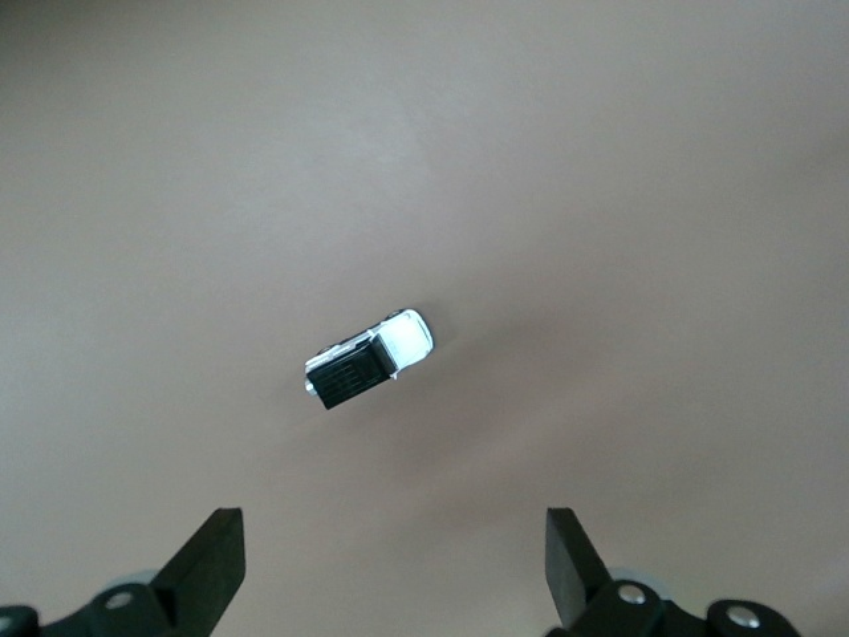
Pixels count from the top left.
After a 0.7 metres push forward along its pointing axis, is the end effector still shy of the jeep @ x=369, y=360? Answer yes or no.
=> No.
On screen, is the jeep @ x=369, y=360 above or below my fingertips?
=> In the picture, the jeep @ x=369, y=360 is above the fingertips.
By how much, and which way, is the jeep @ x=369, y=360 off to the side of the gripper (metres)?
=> 0.047 metres left to line up with the jeep @ x=369, y=360.
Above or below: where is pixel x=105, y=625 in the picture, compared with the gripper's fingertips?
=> Pixel x=105, y=625 appears below the gripper's fingertips in the picture.
